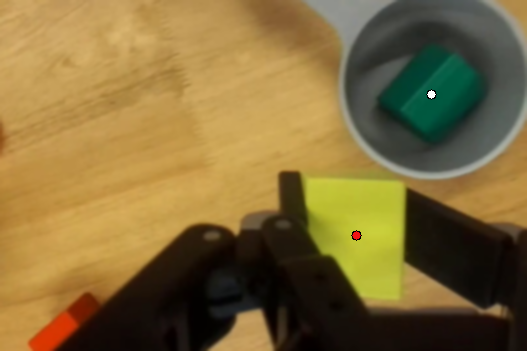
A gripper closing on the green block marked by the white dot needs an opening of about 4.3 cm.
